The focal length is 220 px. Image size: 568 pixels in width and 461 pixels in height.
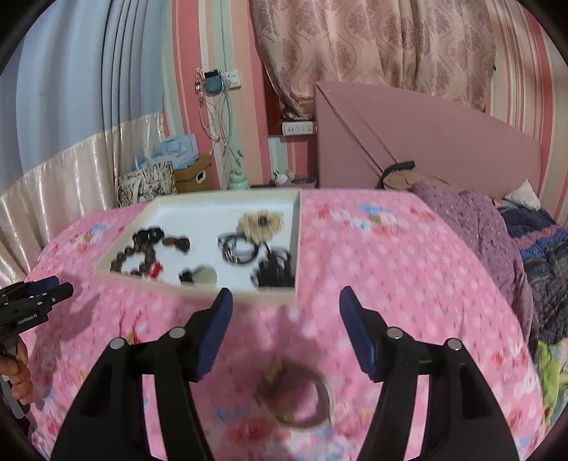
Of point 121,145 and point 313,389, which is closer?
point 313,389

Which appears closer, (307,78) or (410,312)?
(410,312)

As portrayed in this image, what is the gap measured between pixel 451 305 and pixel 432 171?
0.973 metres

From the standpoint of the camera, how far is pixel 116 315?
8.79 inches

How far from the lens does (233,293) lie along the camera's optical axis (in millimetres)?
225

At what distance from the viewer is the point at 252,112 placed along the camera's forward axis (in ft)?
3.036

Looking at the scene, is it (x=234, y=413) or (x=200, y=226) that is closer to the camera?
(x=234, y=413)

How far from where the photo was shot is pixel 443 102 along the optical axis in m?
0.758

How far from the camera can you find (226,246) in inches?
12.85

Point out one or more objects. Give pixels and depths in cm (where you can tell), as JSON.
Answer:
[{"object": "brownish bracelet", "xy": [294, 394]}, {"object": "cream flower hair tie", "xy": [261, 221]}, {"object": "pink headboard", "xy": [426, 141], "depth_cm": 84.3}, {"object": "bedside shelf", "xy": [263, 187]}, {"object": "brown bead bracelet", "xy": [132, 256]}, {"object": "shallow white tray", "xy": [199, 285]}]

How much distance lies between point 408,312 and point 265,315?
165 mm

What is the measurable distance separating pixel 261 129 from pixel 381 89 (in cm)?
61.5

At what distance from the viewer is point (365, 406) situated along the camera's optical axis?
0.445 feet

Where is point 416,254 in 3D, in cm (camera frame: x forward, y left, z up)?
(28.3, -19.7, -3.2)

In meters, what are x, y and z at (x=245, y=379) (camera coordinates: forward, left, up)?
(0.170, 0.037, -0.138)

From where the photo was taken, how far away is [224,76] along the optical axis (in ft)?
2.625

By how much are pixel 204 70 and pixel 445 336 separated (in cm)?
122.2

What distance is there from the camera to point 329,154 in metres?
0.898
